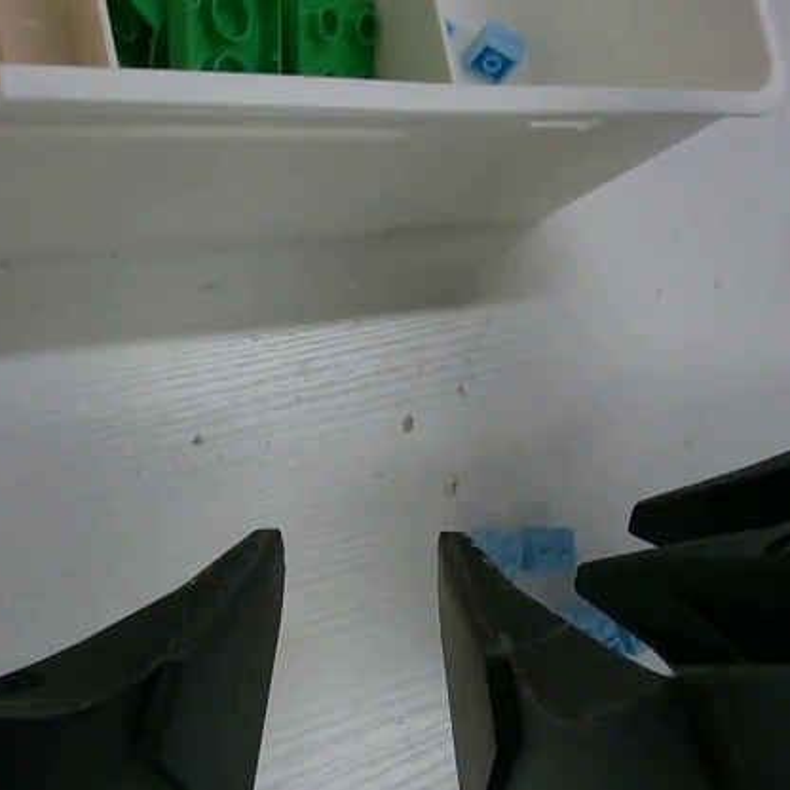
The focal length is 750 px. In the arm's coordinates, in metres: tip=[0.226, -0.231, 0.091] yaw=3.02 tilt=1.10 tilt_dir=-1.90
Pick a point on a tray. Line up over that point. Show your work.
Tray: at (263, 143)
Where the gripper would land: (274, 565)
Offset right in the picture: about -0.022 m
Offset up in the picture: about 0.090 m
Picture right, in the arm's axes = (cos(yaw), sin(yaw)) = (cos(3.02), sin(3.02)) = (-0.993, 0.121)
Picture up, in the arm's axes = (-sin(yaw), cos(yaw)) = (-0.121, -0.993)
Move = offset right * picture right + offset up * picture up = -0.022 * (-0.993, 0.121) + 0.090 * (-0.121, -0.993) = (0.011, -0.092) m
Target = tip + move = (0.226, -0.231) + (0.011, -0.092) = (0.237, -0.323) m
Distance to move = sqrt(0.011^2 + (-0.092)^2) = 0.093 m
Lined up to begin with (within 0.02 m)? 0.093 >= 0.02, so no
